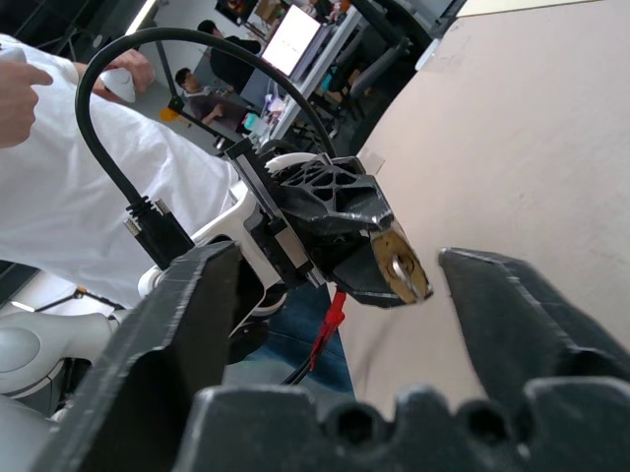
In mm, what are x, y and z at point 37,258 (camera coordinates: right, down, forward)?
(-413, 34, 583)

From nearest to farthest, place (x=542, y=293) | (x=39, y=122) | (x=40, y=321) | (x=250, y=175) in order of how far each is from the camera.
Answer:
1. (x=542, y=293)
2. (x=250, y=175)
3. (x=40, y=321)
4. (x=39, y=122)

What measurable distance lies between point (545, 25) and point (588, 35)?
0.225 feet

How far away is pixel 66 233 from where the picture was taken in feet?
1.883

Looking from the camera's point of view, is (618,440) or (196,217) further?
(196,217)

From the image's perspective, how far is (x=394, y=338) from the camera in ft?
1.053

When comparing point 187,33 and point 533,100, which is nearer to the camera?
point 187,33

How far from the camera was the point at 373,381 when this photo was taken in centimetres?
31.6

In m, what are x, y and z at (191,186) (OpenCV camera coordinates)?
(-0.202, -0.085, 0.665)

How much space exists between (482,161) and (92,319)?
362mm

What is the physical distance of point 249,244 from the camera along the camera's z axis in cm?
18.1

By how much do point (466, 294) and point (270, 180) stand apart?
9.7 centimetres

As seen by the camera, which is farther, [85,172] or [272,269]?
[85,172]

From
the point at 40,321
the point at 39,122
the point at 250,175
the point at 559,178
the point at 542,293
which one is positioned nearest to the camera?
the point at 542,293

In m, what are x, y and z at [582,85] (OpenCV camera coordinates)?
(0.200, -0.110, 0.279)

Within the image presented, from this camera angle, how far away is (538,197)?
0.264 meters

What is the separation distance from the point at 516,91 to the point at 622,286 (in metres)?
0.218

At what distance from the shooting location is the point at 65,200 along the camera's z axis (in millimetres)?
557

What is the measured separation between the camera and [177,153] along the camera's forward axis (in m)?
0.661

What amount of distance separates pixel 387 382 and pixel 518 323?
254 millimetres

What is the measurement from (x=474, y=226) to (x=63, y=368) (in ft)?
1.127

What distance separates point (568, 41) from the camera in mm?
316

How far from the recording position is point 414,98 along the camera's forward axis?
544mm
